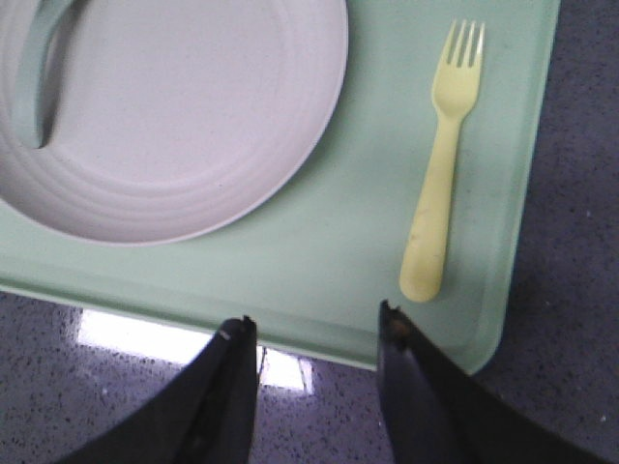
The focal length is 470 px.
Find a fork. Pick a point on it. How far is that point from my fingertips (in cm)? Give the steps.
Where the fingertips would meet: pixel (318, 351), depth: about 11.7 cm
Fork: pixel (458, 70), depth: about 27.8 cm
Forward = object depth - fingertip depth = 27.8 - 11.7 = 16.1 cm
Right of the fingertips: about 8.5 cm
Down from the fingertips: about -11.9 cm
Total distance = sqrt(forward^2 + right^2 + down^2) = sqrt(16.1^2 + 8.5^2 + (-11.9)^2) = 21.8 cm
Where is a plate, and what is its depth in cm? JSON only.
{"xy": [188, 105], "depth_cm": 28.2}
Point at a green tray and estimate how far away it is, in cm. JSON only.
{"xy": [308, 265], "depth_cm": 27.2}
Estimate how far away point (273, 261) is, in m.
0.273
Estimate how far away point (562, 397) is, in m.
0.259
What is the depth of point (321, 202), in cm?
27.5
